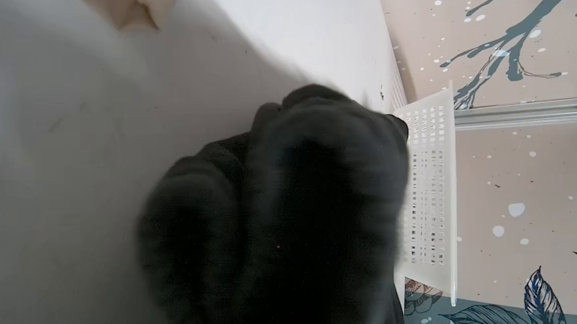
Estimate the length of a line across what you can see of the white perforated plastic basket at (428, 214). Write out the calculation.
True size ≈ 29.2 cm
Opposite edges: (423, 99), (427, 284)
Size in the image = √((427 − 423)² + (284 − 99)²) = 185 px
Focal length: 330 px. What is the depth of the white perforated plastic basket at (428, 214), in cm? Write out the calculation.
Distance = focal length × true size / size in the image = 330 × 29.2 / 185 = 52.1 cm
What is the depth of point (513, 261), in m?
0.732
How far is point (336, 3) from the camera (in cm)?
35.6
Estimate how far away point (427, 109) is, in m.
0.577
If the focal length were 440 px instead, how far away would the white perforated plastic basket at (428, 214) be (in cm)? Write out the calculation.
Distance = focal length × true size / size in the image = 440 × 29.2 / 185 = 69.4 cm
